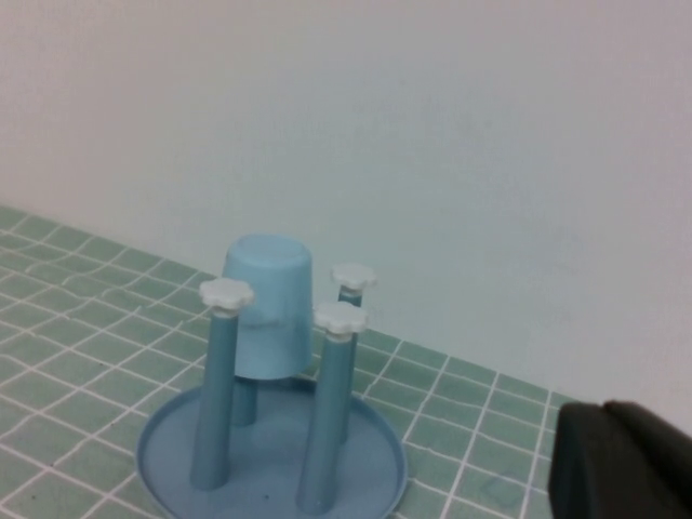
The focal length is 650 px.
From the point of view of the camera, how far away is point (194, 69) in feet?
1.870

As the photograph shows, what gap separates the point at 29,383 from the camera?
48.3 centimetres

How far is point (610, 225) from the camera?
0.475m

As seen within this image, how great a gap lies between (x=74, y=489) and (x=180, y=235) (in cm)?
30.5

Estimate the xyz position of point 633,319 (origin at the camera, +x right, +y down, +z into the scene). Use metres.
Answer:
(0.223, 0.039, 0.497)

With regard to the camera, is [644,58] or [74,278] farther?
[74,278]

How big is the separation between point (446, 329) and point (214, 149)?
0.859 feet

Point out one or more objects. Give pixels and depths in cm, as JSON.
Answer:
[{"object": "cup stand", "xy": [270, 466], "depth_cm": 43.3}]

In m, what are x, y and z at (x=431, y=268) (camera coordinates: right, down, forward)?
(0.079, 0.001, 0.546)

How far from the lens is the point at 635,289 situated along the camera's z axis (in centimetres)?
48.7

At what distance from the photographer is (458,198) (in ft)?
1.682

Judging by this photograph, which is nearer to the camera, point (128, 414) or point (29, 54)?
point (128, 414)

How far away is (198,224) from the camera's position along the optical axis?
0.635 meters

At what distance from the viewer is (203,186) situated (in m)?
0.615

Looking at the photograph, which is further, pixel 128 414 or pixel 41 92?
pixel 41 92

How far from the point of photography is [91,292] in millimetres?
611

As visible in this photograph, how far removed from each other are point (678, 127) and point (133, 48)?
1.465 ft

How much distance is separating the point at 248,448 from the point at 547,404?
246mm
